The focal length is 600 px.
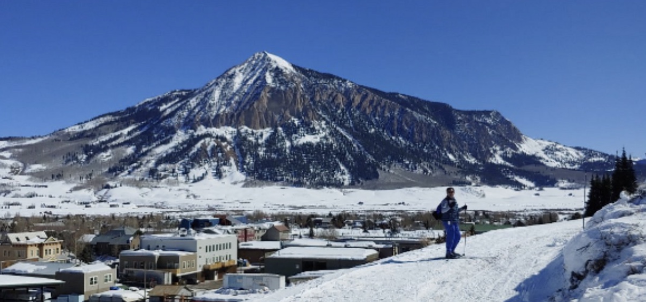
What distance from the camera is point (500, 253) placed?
39.6 feet

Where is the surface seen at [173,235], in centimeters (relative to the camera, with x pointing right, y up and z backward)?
(-1326, -747, -5321)

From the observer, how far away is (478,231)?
42.3 meters

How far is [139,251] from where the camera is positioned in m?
46.8

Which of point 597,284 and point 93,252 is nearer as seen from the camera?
point 597,284

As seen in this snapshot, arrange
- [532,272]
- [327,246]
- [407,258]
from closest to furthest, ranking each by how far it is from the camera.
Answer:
[532,272] < [407,258] < [327,246]

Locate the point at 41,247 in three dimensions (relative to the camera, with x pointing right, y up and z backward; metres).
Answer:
(-27.43, -9.44, -58.24)

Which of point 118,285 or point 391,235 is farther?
point 391,235

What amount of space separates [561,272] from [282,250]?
3829cm

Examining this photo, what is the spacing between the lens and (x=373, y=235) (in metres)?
71.3

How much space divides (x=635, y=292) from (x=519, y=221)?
52.0 meters

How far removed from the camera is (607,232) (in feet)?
25.4

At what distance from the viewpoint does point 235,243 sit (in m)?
54.2

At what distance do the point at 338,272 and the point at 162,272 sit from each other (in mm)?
34981

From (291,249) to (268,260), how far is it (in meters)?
3.35

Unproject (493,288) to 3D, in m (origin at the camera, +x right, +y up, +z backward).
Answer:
(2.43, -1.97, -8.58)

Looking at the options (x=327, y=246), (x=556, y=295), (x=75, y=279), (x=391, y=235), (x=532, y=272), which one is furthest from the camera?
(x=391, y=235)

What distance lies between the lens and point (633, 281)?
6215mm

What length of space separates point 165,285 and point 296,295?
33.0m

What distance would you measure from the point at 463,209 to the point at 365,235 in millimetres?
59345

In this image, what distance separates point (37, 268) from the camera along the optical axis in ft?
137

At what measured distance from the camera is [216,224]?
79.2 meters

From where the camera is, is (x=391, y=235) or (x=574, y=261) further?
(x=391, y=235)
